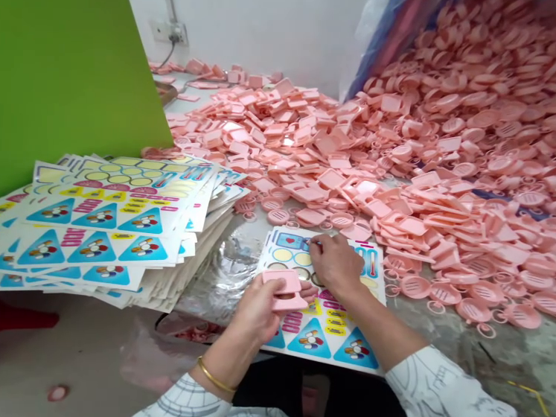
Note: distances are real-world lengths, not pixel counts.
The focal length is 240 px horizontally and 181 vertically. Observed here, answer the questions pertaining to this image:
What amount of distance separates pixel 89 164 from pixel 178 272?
32.9cm

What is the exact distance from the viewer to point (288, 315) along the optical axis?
331 mm

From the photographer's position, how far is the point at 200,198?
1.292 feet

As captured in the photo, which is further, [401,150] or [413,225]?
[401,150]

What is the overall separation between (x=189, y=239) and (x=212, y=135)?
49.0 cm

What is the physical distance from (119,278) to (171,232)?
99mm

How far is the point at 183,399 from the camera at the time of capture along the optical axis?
19.5 centimetres

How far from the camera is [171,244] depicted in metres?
0.309

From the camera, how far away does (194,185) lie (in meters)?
0.433

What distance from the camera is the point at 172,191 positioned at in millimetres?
405

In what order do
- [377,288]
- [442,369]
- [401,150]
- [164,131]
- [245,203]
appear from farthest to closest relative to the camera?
[401,150], [164,131], [245,203], [377,288], [442,369]

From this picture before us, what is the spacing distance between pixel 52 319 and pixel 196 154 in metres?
1.007

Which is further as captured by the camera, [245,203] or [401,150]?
[401,150]

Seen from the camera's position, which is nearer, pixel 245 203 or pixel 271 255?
pixel 271 255

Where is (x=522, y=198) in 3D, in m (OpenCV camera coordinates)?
(0.584, -0.027, 0.591)

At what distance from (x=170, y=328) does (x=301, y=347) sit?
0.620 meters

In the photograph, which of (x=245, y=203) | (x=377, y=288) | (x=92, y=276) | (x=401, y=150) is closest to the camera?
(x=92, y=276)

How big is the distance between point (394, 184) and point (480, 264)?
0.330 meters

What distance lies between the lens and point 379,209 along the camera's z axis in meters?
0.520

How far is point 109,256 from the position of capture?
29.3cm

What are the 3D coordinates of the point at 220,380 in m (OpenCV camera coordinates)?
(-0.059, 0.233, 0.213)

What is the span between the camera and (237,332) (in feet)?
0.802

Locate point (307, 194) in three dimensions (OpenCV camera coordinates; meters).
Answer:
(0.062, -0.038, 0.521)
